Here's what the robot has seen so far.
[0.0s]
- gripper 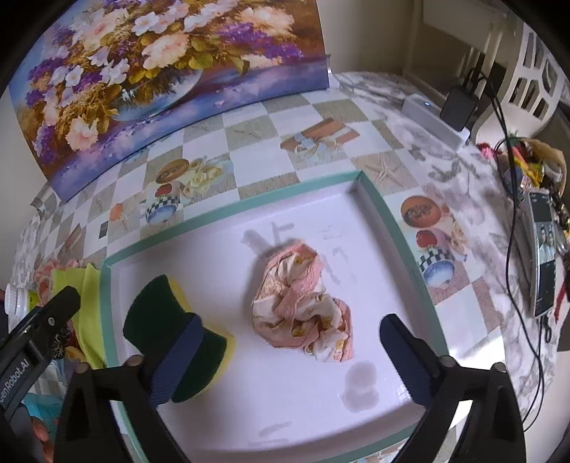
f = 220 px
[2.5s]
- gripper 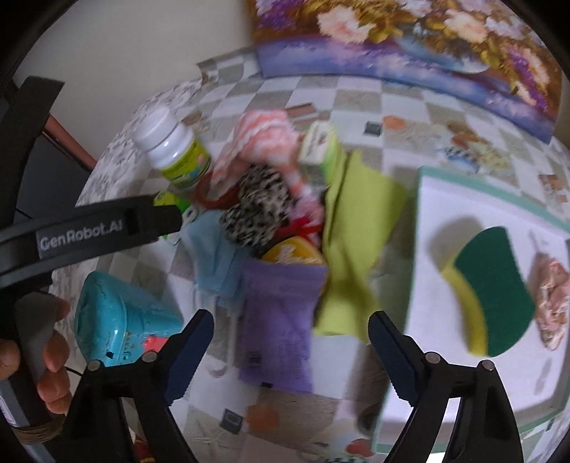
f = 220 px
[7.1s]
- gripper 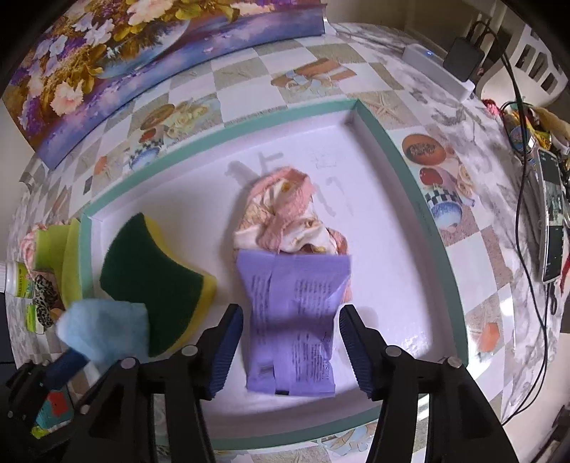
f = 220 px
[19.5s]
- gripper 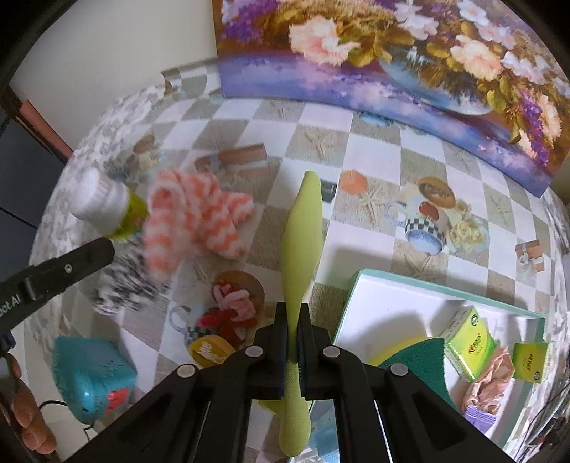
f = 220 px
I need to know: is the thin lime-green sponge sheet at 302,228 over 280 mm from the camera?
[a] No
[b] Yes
a
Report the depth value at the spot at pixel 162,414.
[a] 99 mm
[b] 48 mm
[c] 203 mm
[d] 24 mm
b
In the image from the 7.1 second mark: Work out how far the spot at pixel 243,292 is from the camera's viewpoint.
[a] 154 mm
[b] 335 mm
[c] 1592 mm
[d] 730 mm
a
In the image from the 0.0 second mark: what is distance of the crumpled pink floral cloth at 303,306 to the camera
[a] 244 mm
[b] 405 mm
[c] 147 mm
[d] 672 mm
c
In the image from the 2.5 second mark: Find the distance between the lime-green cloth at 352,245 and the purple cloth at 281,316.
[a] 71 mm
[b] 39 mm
a
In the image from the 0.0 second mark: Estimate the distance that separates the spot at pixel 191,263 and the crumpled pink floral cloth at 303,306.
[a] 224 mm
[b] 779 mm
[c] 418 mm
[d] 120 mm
d
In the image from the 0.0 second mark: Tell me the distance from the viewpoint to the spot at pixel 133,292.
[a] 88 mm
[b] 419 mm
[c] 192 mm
c
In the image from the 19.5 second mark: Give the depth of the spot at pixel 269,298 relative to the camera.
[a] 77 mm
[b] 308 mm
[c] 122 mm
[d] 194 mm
d
